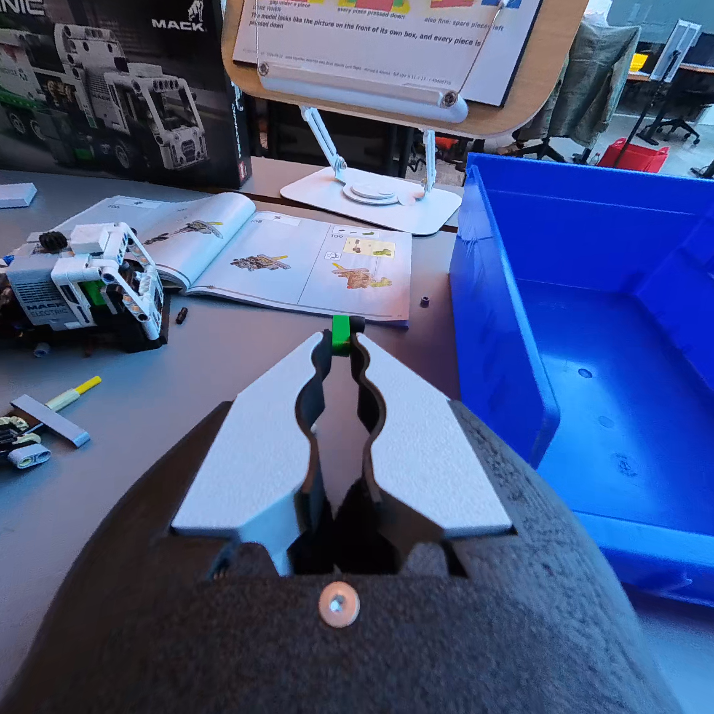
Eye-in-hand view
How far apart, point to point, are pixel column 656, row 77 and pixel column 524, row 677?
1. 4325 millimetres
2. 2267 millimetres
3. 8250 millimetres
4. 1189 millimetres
1
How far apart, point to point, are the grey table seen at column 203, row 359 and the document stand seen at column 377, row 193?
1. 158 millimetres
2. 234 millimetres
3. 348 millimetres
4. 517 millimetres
3
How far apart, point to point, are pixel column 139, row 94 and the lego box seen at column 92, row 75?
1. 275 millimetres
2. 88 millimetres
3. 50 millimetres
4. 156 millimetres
3
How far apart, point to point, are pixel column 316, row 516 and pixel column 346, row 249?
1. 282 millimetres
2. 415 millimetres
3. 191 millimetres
1
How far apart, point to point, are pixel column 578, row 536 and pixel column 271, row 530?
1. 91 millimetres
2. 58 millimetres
2
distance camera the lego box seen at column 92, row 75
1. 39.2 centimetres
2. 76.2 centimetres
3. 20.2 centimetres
1
